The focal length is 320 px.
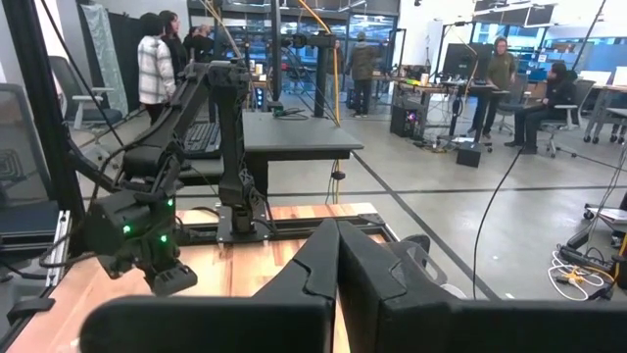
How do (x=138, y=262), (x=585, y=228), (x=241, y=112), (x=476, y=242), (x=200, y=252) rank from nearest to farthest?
1. (x=138, y=262)
2. (x=241, y=112)
3. (x=200, y=252)
4. (x=476, y=242)
5. (x=585, y=228)

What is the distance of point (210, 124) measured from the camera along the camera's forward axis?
1.47 meters

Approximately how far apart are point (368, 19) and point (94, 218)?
5.57 meters

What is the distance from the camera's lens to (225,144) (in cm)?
68.6

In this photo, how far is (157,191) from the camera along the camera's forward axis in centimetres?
44.8

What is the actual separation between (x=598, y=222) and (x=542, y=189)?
745mm

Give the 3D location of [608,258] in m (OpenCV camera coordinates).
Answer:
(2.138, 0.575, 2.251)

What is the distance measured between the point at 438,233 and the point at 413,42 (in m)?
3.87

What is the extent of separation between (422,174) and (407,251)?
10.515 feet

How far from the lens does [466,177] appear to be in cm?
368.9

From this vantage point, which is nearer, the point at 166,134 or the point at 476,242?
the point at 166,134

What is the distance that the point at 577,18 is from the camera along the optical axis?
458.6 centimetres

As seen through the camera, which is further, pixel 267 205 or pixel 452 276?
pixel 452 276

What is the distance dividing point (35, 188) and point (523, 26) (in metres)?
6.19

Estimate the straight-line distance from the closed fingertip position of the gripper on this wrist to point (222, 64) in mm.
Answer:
549

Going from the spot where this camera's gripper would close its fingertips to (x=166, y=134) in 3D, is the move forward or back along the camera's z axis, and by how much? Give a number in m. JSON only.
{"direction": "forward", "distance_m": 0.368}

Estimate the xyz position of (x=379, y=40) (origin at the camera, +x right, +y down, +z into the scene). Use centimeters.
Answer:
(114.8, -229.6, 527.5)

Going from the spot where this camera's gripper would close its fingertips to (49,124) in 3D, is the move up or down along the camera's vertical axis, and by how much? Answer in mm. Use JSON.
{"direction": "up", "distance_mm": 121}

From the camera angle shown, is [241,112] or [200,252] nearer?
[241,112]

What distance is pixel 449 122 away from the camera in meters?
4.87

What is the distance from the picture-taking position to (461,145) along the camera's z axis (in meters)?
4.19

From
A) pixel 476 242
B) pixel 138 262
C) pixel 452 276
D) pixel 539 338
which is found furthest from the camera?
pixel 476 242

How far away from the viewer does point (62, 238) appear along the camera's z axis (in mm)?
636

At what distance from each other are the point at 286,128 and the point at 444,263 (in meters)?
1.53

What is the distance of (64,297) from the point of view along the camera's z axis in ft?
1.91

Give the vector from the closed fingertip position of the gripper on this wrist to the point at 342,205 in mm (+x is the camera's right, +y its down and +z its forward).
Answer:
(87, 66, 876)

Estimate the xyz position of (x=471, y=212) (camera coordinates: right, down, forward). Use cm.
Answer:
(147.1, 31.2, 288.4)
